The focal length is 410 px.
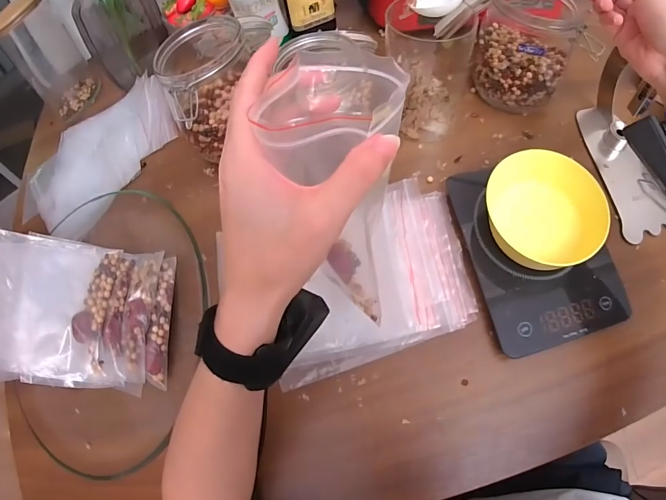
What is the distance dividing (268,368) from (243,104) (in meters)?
0.156

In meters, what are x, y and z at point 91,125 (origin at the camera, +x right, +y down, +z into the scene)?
(-0.380, -0.191, 0.523)

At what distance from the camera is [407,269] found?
0.359 metres

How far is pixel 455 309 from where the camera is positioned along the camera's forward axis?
0.356m

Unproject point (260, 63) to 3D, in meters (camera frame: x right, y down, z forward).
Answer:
(-0.047, -0.106, 0.215)

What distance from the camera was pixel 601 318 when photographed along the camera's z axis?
323 mm

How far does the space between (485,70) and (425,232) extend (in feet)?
0.683

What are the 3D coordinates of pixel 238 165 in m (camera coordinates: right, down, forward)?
(-0.050, -0.043, 0.203)

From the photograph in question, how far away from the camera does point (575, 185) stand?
332mm

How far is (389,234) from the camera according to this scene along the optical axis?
1.208 ft

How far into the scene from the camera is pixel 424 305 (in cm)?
35.4

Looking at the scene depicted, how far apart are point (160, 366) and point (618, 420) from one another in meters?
0.450

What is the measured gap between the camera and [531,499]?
360 mm

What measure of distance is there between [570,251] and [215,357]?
317 mm

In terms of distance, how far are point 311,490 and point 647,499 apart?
0.516 metres

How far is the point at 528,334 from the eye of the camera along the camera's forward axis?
328mm

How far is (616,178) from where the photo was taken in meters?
0.390
